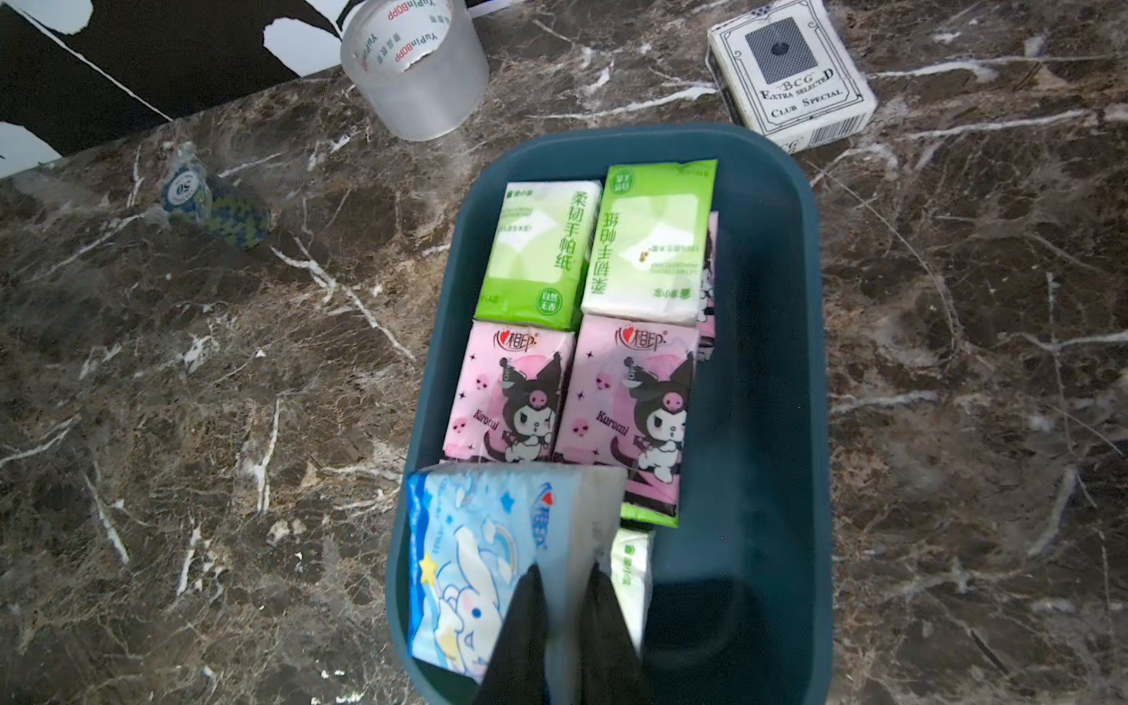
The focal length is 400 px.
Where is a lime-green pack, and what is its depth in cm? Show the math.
Position in the image: (542, 238)
Endpoints: (525, 324), (550, 182)
Size in the image = √((550 - 525)² + (324 - 182)²) = 144 px
True size ≈ 7.2 cm
Distance from the camera = focal length × true size / size in the image = 400 × 7.2 / 144 = 20.0 cm
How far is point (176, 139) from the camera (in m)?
0.386
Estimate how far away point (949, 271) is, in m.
0.209
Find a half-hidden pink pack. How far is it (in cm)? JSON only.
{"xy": [514, 363], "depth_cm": 18.1}
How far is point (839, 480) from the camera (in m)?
0.196
